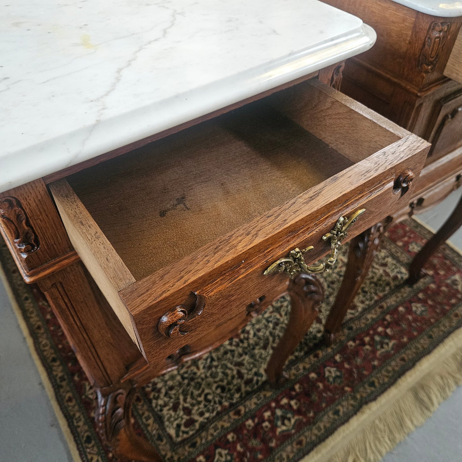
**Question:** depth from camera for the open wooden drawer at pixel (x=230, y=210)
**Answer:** 63.3 centimeters

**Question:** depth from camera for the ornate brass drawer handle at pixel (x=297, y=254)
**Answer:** 55.8 centimeters

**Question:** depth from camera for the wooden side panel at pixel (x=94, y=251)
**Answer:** 50.4 centimeters

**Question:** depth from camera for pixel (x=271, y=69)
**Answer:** 58.1 centimeters

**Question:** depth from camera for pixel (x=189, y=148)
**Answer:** 70.0 centimeters

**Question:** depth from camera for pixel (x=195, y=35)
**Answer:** 61.5 centimeters

